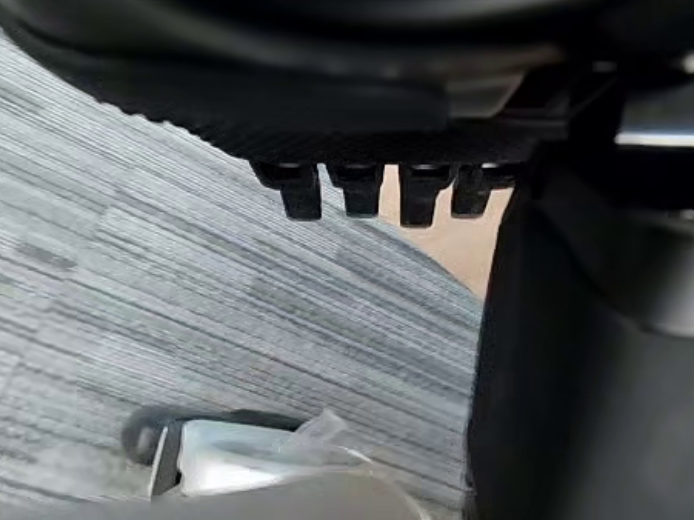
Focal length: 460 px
30 centimetres: is the surface at (430, 185) farther than that from the camera? Answer yes or no.
No.
In three-dimensional space, how far apart are the surface at (108, 182) and the surface at (351, 276)? (in cm)
26.2
how far the surface at (197, 399) from the surface at (430, 185)
(in cm)
41.4
Estimate depth: the surface at (351, 276). (in cm)
54.6
